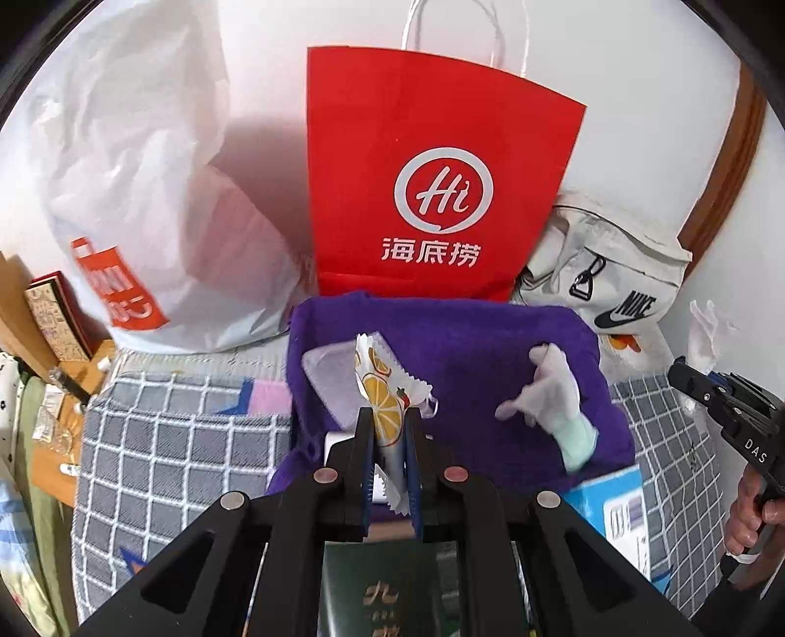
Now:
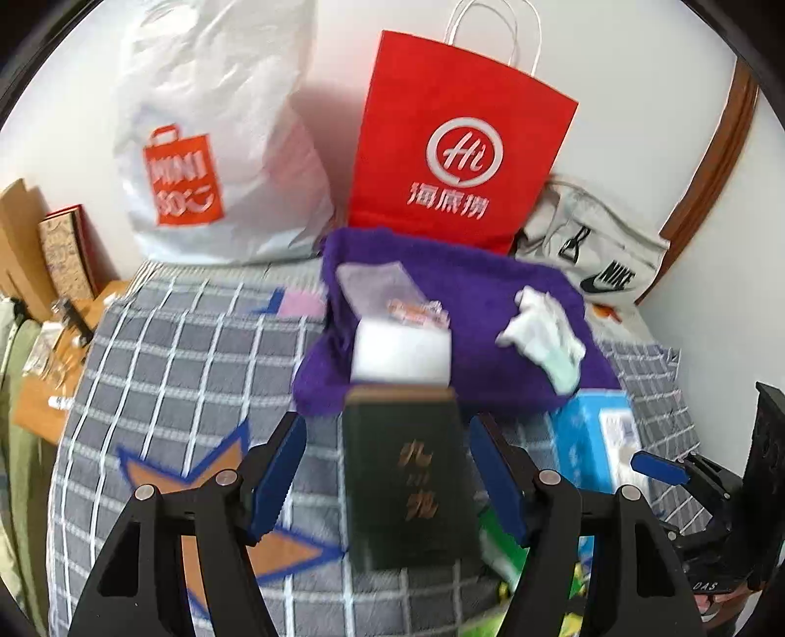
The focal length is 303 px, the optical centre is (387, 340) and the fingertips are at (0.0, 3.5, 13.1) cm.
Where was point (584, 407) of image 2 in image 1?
[585, 502]
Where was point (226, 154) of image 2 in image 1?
[144, 262]
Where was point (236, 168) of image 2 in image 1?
[159, 275]
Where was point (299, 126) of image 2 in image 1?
[231, 189]
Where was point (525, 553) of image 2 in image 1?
out of view
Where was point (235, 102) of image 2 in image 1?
[135, 198]
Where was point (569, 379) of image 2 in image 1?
[582, 449]
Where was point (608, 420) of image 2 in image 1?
[612, 512]
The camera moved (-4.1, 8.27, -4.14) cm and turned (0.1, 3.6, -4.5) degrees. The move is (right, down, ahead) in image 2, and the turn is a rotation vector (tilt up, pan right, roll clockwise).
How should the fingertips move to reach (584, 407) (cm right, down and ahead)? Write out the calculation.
In image 1: (585, 502)
Lens distortion: too large to triangulate
Depth by eye ~ 23.3 cm
Right of the camera ~ 18.3 cm
Down from the camera ~ 6.3 cm
Offset = (right, down, depth) - fingertips = (18.3, 6.3, 23.3) - (0.0, 3.5, 13.1) = (18.3, 2.8, 10.2) cm
Would the fingertips close on that exact spot? no
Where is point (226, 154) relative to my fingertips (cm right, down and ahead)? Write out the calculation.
In image 1: (144, 262)
Lens distortion: too large to triangulate
Depth by eye ~ 18.0 cm
Right of the camera ~ -12.7 cm
Down from the camera ~ -14.7 cm
Offset = (right, down, depth) - fingertips = (-12.7, -14.7, 18.0) - (0.0, 3.5, 13.1) = (-12.7, -18.2, 4.9) cm
Would the fingertips close on that exact spot? no
